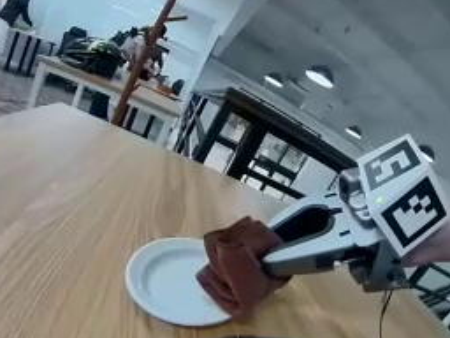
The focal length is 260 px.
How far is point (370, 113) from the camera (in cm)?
603.1
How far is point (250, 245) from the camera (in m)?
0.263
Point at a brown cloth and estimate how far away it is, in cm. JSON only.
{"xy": [234, 277], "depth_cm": 24.2}
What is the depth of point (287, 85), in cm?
580.6
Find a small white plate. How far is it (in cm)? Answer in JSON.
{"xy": [164, 287], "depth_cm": 26.1}
